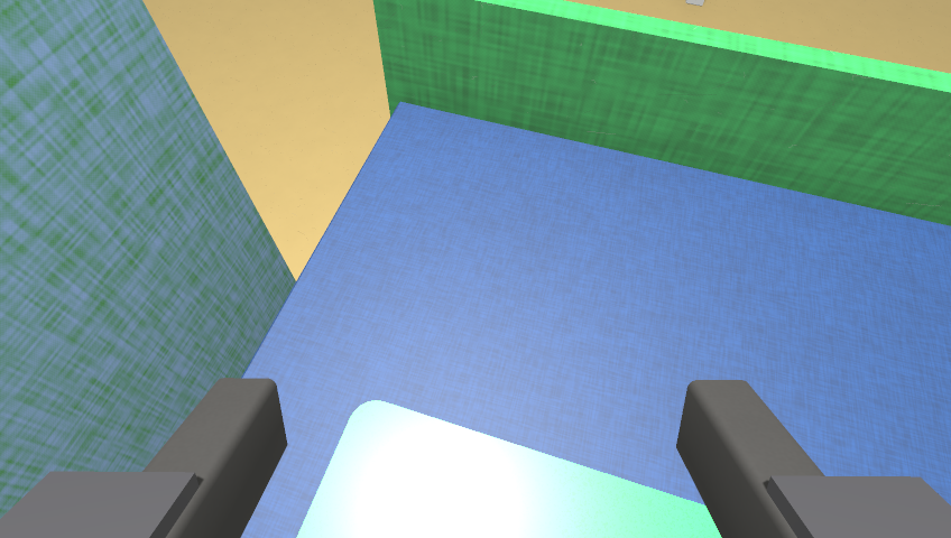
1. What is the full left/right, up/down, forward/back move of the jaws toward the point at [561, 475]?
Right by 1.8 in, then down by 5.4 in, then forward by 4.7 in.
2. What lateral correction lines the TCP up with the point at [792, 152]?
Right by 9.0 in.
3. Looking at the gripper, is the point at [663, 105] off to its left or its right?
Right.
